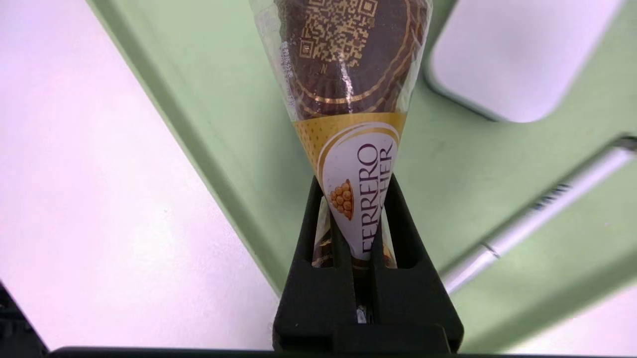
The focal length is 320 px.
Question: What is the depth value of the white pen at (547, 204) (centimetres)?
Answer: 16.4 centimetres.

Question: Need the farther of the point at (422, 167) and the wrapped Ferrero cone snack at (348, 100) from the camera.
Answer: The point at (422, 167).

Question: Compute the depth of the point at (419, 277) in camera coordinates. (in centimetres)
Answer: 7.5 centimetres.

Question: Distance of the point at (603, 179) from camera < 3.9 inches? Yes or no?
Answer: No.

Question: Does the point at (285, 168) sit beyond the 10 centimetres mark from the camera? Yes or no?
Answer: Yes.

